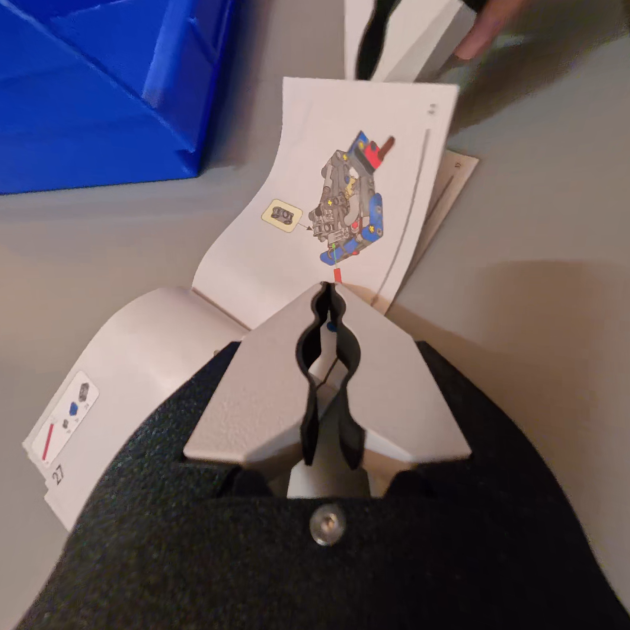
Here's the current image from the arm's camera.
depth of the blue plastic bin at x=89, y=77	129 millimetres
range to the point at x=330, y=412	139 millimetres
the instruction booklet at x=282, y=255 depth estimate	163 millimetres
range the blue plastic bin at x=89, y=77 to the instruction booklet at x=282, y=255	105 millimetres
estimated depth of the point at x=539, y=234	132 millimetres
the point at x=223, y=211 or the point at x=160, y=477 nearer camera	the point at x=160, y=477
the point at x=621, y=294 ↔ the point at x=515, y=402 distance	63 millimetres
